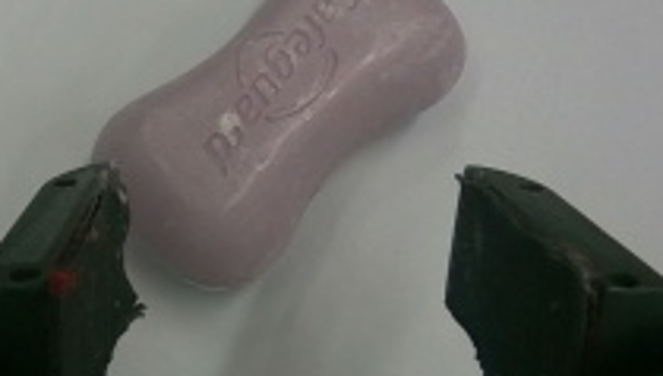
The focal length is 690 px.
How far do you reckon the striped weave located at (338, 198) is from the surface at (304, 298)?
no striped weave visible
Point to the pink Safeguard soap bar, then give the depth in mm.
(285, 102), 150 millimeters
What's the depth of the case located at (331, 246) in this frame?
can't see any case
